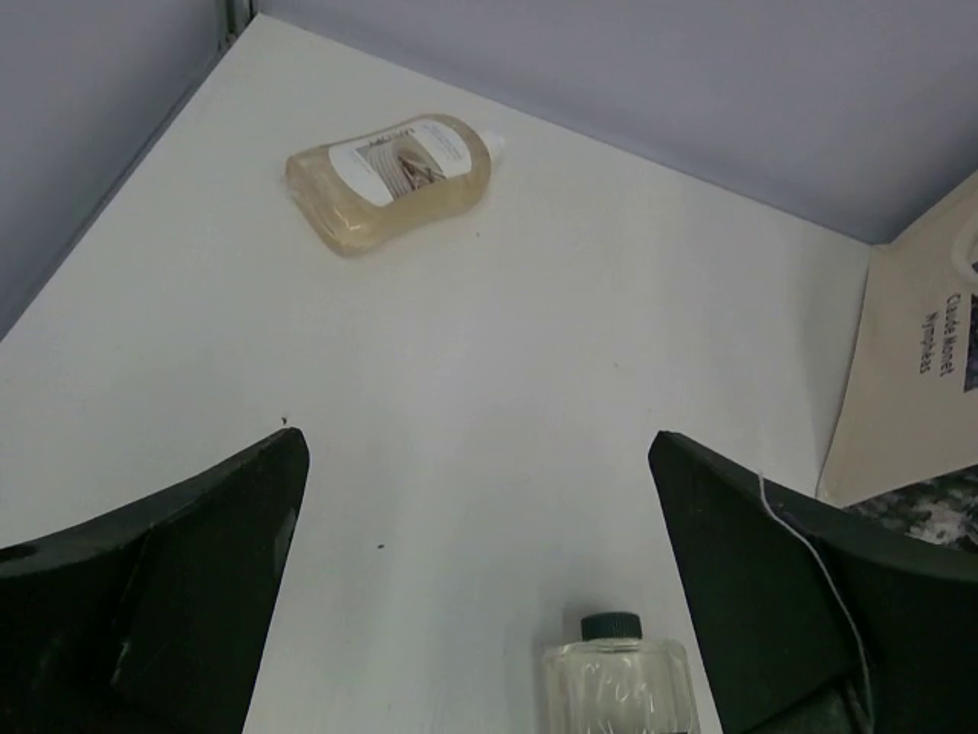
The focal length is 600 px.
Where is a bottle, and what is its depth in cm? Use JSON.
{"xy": [364, 190], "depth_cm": 43.8}
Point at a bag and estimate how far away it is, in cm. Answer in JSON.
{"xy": [908, 421], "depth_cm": 44.6}
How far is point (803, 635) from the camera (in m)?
0.082
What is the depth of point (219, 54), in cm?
58.4
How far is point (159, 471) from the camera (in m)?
0.349
